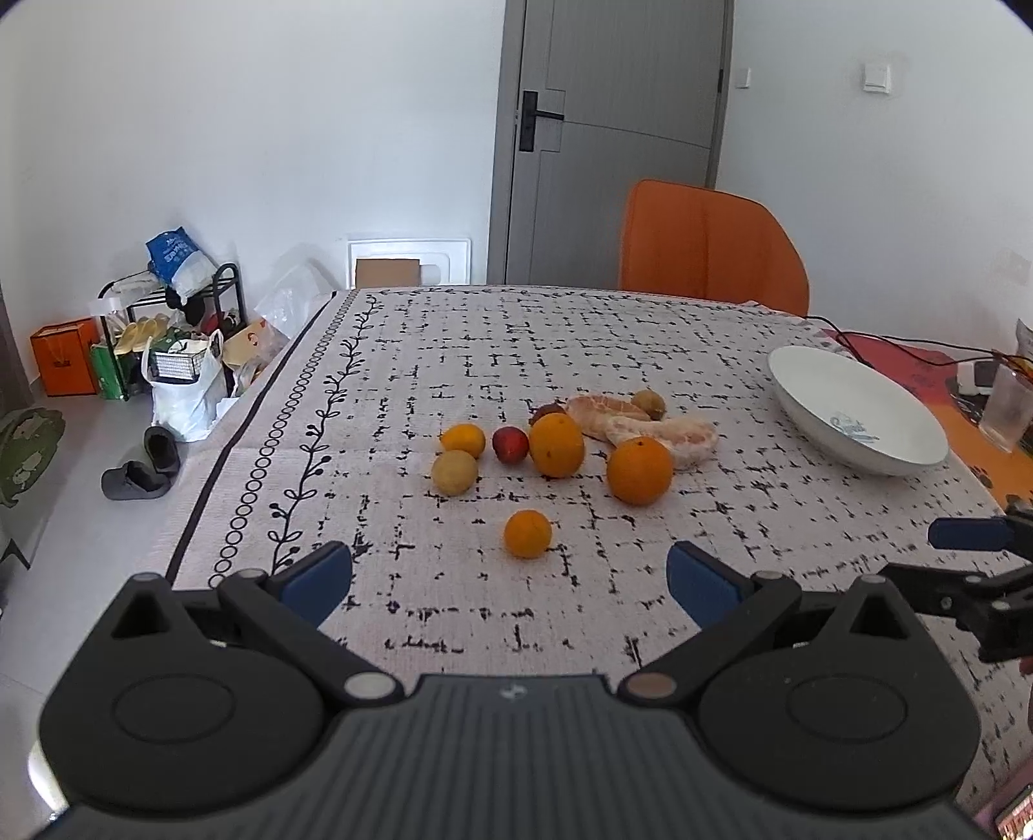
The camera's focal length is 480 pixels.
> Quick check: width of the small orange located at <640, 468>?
0.040 meters
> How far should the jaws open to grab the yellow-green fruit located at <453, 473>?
0.028 meters
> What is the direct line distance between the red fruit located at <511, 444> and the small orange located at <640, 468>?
0.080 meters
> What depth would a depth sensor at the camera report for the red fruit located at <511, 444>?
0.298 meters
